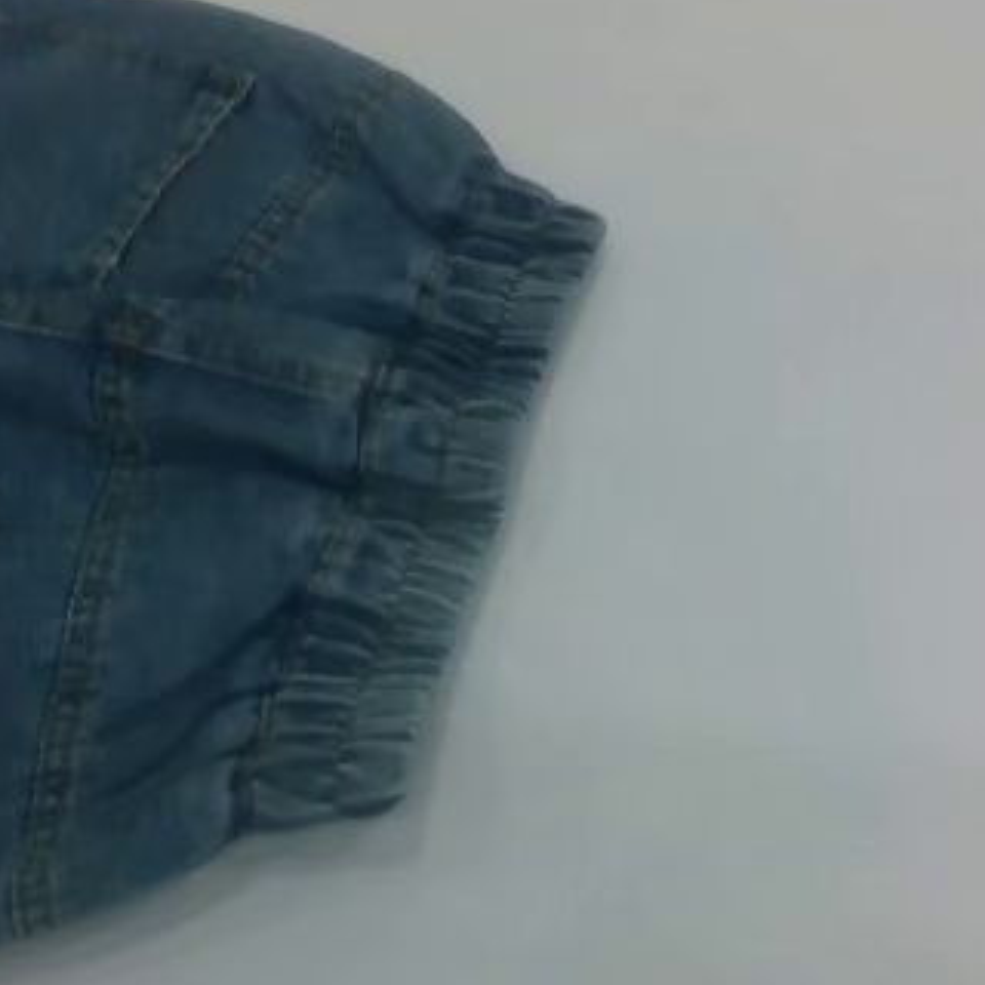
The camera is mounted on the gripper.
Judging by the image, how wide do you think the hem is in cm? Digits only.
=> 4.0
What is the distance between the camera and the hem in cm? Digits only.
=> 49.7
